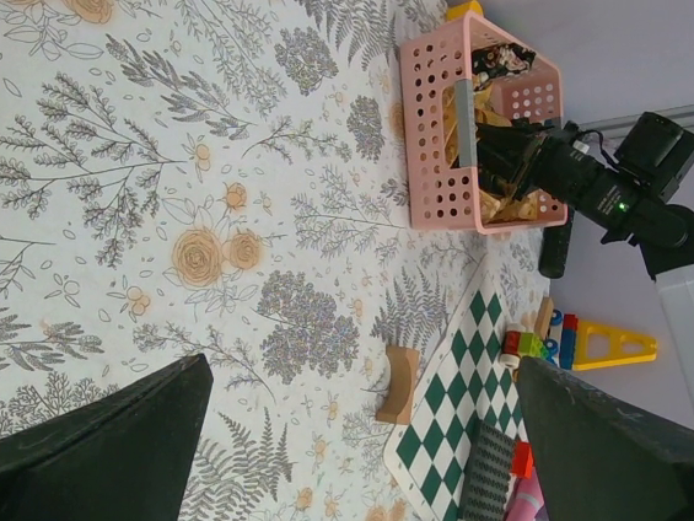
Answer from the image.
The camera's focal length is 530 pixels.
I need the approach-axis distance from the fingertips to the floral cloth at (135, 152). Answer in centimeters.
19.1 cm.
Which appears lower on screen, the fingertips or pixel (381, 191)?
The fingertips.
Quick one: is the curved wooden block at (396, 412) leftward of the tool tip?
No.
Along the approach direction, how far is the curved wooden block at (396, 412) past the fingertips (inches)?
6.7 in.
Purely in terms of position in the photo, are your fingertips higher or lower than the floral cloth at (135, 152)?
Lower.
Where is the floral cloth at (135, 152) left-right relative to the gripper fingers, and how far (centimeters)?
13.9 cm left.
